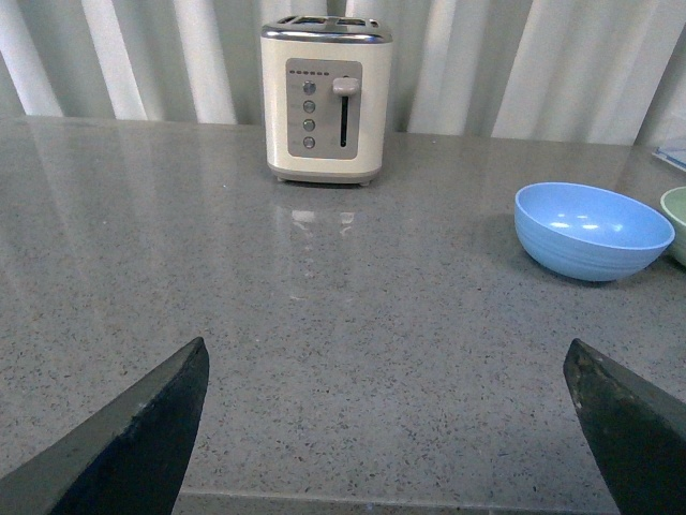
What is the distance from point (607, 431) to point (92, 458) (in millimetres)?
94

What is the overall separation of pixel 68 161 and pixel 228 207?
0.30m

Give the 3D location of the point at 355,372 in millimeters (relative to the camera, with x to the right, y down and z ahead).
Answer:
(8, 73, 288)

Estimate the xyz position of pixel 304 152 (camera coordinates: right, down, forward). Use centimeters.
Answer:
(-4.6, -13.4, 51.6)

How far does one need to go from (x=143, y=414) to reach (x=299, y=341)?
241 mm

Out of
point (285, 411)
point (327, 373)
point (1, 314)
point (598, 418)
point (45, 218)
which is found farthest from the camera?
point (45, 218)

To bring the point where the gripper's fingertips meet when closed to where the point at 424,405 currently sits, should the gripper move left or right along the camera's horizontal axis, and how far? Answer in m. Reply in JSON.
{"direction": "right", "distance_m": 0.042}

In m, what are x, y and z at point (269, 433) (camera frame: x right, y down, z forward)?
(-0.042, 0.098, 0.246)

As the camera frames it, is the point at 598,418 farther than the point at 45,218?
No

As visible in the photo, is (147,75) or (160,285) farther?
(147,75)

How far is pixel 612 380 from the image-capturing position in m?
0.08

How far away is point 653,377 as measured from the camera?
293 mm

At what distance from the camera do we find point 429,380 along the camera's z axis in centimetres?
28.4

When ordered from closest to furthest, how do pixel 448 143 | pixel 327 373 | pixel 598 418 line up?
pixel 598 418 → pixel 327 373 → pixel 448 143

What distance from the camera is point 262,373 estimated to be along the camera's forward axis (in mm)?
285

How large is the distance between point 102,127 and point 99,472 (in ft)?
2.83

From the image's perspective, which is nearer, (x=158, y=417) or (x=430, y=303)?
(x=158, y=417)

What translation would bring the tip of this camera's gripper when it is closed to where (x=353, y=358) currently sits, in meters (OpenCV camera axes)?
(-0.002, 0.045, 0.197)

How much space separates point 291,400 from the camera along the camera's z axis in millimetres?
266

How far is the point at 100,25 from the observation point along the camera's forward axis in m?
0.70

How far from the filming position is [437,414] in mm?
260

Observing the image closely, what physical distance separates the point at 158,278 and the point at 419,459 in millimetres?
266

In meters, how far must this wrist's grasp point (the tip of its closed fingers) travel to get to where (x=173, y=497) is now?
0.05

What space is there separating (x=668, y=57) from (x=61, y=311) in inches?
36.34

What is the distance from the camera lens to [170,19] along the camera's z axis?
71.6cm

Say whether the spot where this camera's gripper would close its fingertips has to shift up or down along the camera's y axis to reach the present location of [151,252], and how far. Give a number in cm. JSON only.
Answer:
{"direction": "up", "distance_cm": 3.2}

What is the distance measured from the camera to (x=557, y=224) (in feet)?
1.46
